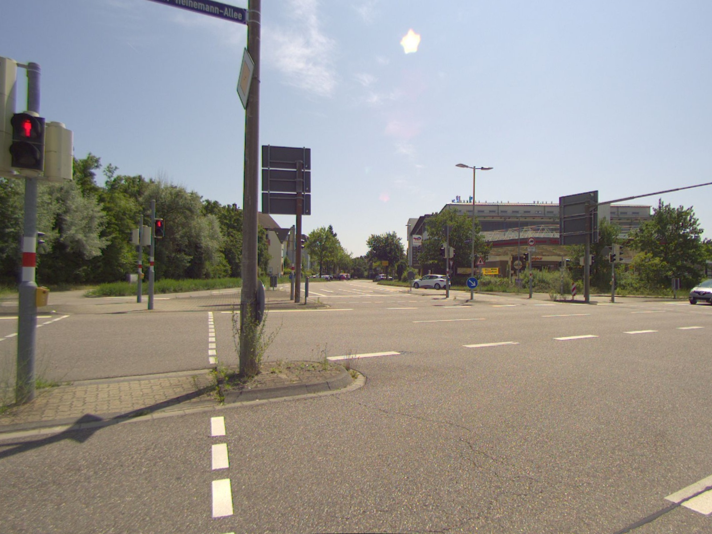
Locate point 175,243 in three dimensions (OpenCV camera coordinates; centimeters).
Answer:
(-1805, -228, 4437)

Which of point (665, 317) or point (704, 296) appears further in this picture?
point (704, 296)

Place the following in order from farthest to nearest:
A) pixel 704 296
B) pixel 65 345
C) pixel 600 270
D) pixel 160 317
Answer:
pixel 600 270, pixel 704 296, pixel 160 317, pixel 65 345

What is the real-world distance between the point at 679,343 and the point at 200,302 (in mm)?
14507

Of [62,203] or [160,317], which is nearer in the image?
[160,317]

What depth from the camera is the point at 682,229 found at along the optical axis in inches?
1745

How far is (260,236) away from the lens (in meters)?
74.5

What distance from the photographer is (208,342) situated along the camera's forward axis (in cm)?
840

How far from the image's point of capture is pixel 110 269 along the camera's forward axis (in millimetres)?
32624

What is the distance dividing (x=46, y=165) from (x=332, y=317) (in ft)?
28.0

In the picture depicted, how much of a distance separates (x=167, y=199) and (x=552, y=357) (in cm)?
3893

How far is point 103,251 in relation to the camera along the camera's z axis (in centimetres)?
3176

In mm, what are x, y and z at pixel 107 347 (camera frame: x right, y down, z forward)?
(-4276, 1326, 7623)

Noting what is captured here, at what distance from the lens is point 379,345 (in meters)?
8.26

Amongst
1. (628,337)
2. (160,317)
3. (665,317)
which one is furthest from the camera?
(665,317)

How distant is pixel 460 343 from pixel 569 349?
2.08m

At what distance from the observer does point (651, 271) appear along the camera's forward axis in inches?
1689

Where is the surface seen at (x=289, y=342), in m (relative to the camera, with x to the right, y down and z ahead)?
(-1.28, 1.40, 8.42)

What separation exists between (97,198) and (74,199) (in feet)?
11.9

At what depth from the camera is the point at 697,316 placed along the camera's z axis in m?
15.7

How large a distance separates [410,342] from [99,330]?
21.6 feet

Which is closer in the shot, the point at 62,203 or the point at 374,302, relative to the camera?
the point at 374,302

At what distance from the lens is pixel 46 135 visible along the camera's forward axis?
191 inches
